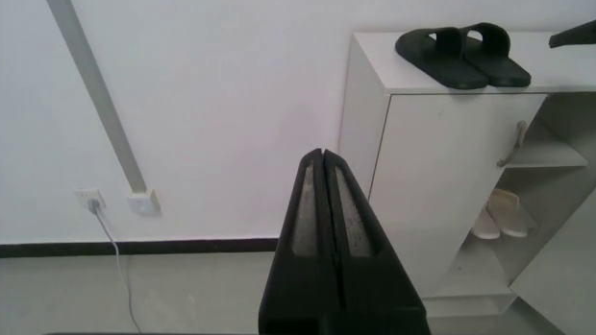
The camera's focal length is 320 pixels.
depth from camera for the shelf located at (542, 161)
~63.1 cm.
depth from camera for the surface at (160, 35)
~61.9 cm.
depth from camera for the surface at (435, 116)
~44.8 cm.
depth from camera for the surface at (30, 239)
~95.6 cm.
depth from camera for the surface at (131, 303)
~92.0 cm.
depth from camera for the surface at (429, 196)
~55.9 cm.
